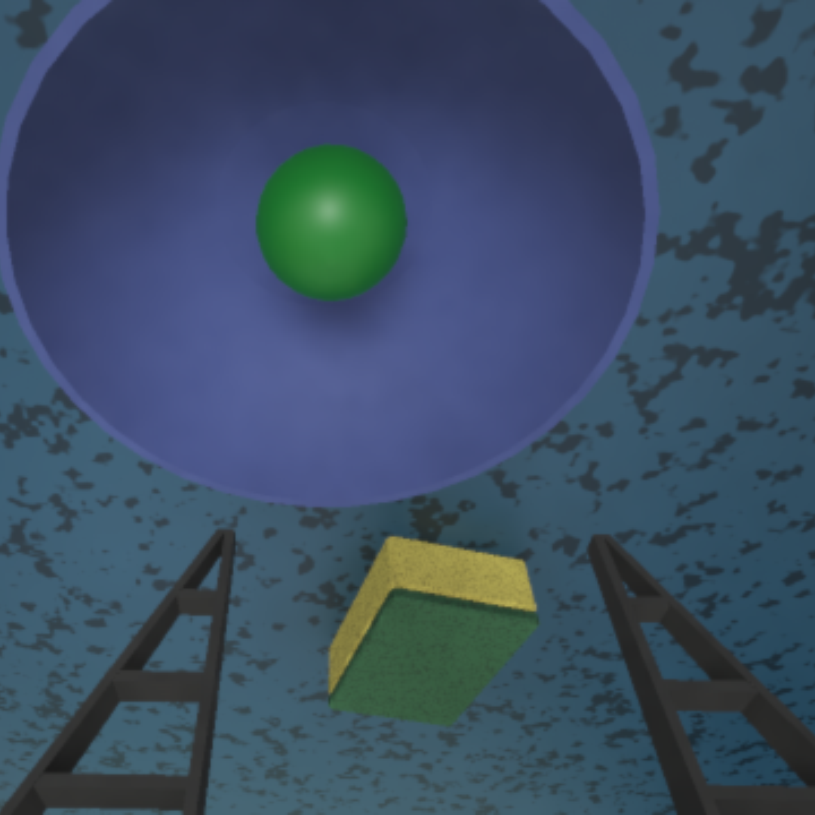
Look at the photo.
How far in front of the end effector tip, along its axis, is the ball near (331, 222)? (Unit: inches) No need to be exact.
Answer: 3
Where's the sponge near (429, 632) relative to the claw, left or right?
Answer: right
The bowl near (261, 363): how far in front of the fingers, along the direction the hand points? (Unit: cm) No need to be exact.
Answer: 11
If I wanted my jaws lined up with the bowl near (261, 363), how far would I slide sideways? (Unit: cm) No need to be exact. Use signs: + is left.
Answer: 4
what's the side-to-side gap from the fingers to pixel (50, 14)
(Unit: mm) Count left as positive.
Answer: 85
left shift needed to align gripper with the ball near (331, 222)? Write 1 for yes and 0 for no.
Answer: 1
